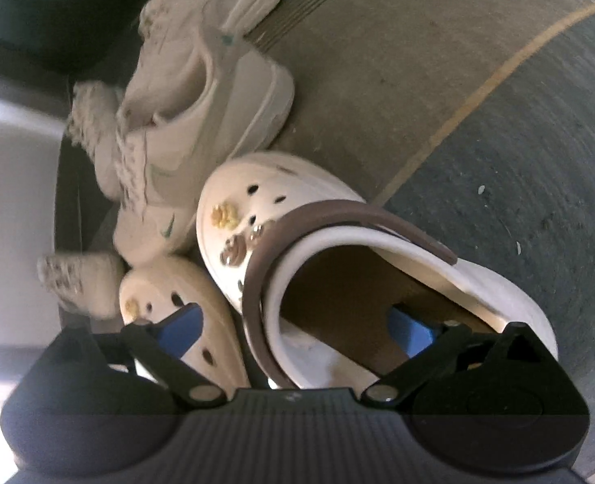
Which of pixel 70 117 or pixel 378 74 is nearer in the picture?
pixel 378 74

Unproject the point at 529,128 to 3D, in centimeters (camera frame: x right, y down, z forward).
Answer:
(16.0, -7.8, 15.3)

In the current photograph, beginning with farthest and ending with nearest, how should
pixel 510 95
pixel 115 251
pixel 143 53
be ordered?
pixel 115 251 > pixel 143 53 > pixel 510 95

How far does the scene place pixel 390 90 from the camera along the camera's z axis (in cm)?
21.5

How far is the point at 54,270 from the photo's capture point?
38.2 cm

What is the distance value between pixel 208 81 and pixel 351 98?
0.389 ft

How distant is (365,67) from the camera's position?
228 millimetres

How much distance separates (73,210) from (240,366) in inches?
26.01

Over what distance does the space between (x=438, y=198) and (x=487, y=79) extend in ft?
0.340

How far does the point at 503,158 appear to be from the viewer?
164mm

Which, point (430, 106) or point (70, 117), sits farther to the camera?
point (70, 117)

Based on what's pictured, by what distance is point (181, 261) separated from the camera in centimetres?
27.0

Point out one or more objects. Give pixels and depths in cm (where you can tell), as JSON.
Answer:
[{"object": "strap", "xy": [330, 215]}, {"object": "sneaker", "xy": [192, 116], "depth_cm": 21.0}, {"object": "rug", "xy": [371, 83], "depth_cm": 22.5}]

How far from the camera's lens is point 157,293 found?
0.242 metres

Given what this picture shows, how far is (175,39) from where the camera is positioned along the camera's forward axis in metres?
0.291

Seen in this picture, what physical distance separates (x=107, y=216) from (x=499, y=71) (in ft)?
1.984

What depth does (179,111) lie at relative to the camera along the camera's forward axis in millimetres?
237

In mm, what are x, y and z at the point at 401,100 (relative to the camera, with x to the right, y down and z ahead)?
(81, -110, 209)
